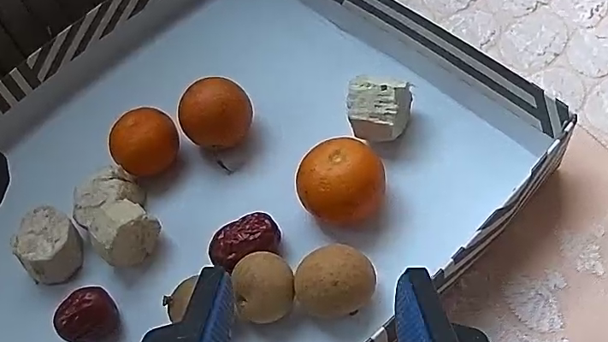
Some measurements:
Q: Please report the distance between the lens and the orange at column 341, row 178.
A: 19.2 cm
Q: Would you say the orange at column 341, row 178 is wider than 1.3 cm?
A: Yes
